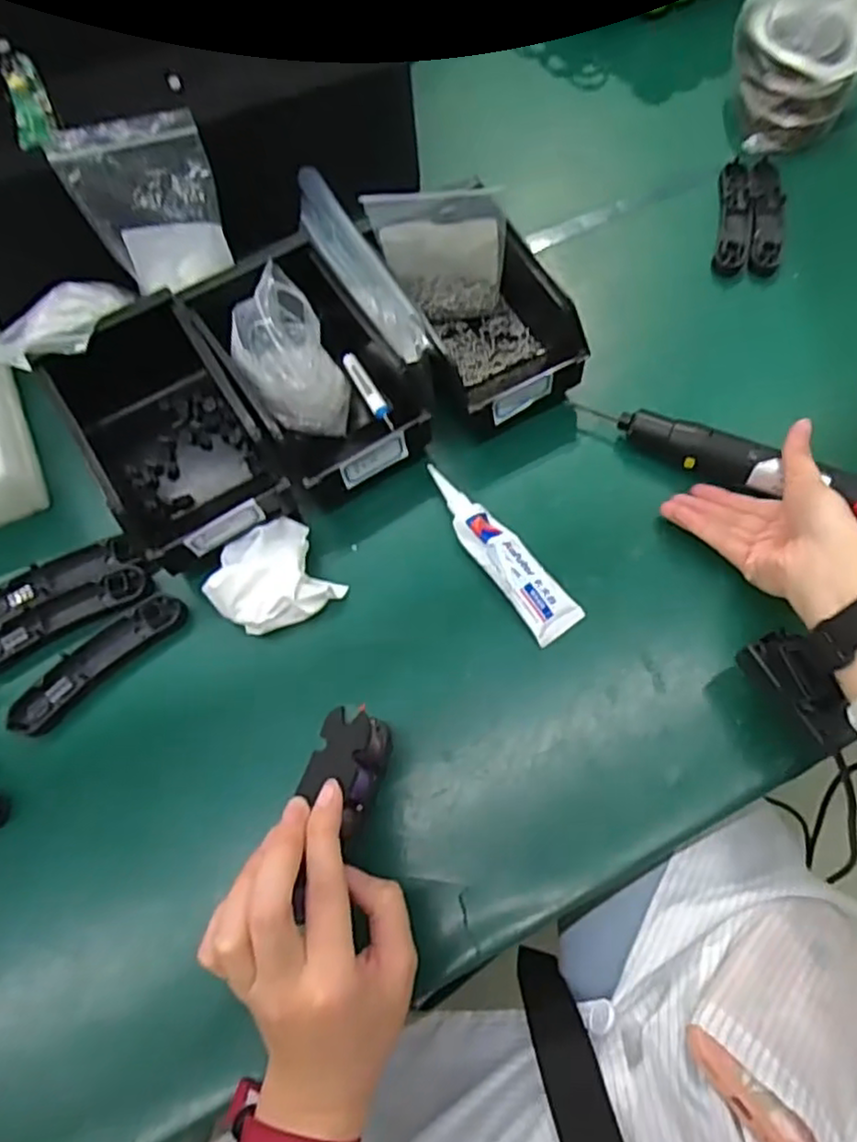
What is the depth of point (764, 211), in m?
0.606
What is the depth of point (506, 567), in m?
0.477
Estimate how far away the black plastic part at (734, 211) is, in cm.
61.3
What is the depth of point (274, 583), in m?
0.459
